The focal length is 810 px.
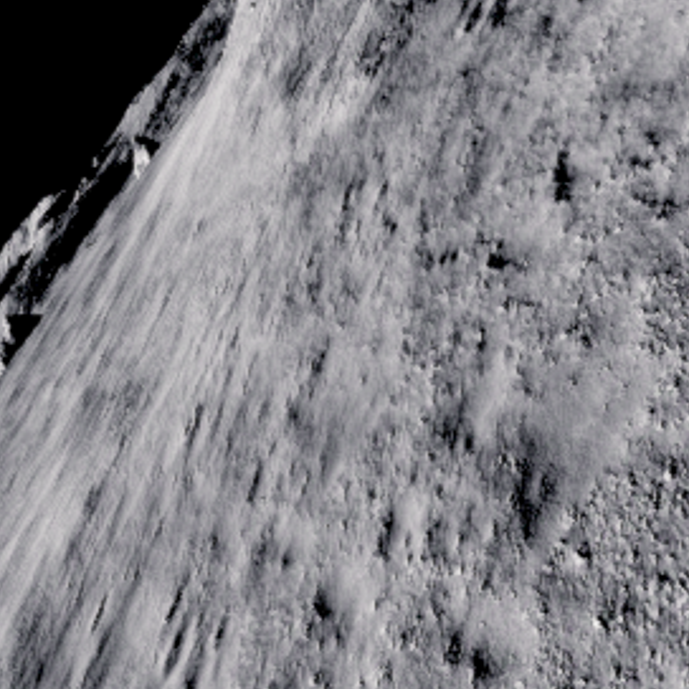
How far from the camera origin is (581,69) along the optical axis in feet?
33.0

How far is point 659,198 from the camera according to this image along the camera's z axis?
7.07 meters

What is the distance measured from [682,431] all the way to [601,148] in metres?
4.20

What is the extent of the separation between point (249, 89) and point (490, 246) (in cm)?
3135

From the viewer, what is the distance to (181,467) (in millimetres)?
15373

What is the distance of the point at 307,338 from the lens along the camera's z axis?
42.9 feet

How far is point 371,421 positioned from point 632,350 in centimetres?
391

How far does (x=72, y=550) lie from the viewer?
64.2ft

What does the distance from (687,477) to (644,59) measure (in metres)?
5.55

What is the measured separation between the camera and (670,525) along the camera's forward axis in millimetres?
4812

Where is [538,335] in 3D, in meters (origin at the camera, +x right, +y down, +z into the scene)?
(1.81, -0.07, 7.46)

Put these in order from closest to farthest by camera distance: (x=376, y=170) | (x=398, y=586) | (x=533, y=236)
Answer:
(x=398, y=586)
(x=533, y=236)
(x=376, y=170)

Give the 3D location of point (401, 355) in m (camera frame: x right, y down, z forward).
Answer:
(0.71, 0.18, 9.78)

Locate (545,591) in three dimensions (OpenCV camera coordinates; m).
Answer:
(1.42, 1.75, 5.41)

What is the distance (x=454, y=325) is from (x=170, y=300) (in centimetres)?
1961

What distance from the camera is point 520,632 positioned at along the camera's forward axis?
17.7 feet

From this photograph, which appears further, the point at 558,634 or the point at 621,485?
the point at 621,485

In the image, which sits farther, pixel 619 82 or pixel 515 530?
pixel 619 82

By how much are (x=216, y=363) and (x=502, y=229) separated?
9245mm

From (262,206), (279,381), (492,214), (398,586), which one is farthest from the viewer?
(262,206)

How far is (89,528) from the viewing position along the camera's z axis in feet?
63.4

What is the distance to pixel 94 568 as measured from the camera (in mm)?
16790
